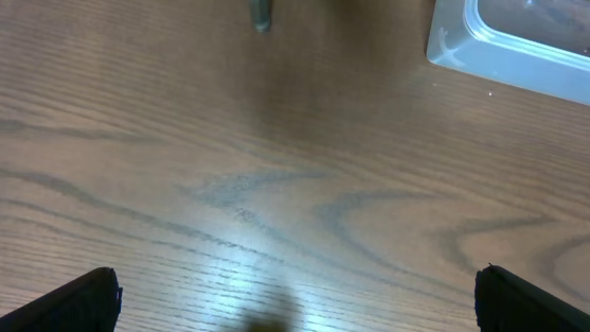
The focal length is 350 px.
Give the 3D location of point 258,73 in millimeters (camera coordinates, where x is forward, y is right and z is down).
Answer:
(302, -31, -81)

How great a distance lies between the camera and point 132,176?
0.985 feet

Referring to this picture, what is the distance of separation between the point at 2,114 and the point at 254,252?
0.24 metres

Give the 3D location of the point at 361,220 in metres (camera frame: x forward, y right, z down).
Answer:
(0.305, 0.059, 0.048)

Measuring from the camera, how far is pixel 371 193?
1.001 feet

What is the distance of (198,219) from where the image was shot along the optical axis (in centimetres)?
30.2

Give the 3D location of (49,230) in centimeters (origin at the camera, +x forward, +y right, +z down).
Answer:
(29.9, -21.0, 5.5)

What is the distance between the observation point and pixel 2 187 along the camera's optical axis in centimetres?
29.7

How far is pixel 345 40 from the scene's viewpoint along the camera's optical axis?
0.998ft

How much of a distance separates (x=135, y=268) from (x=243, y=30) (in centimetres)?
22.7

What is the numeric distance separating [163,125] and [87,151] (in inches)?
2.69

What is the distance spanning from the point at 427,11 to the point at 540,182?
190 mm

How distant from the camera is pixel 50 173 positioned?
29.8cm

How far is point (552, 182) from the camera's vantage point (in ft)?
1.01

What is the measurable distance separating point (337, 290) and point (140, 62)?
0.26 meters

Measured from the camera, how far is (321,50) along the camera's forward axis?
0.30 metres

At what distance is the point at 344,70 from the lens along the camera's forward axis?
30.4 cm

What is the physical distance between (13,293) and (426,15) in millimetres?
434
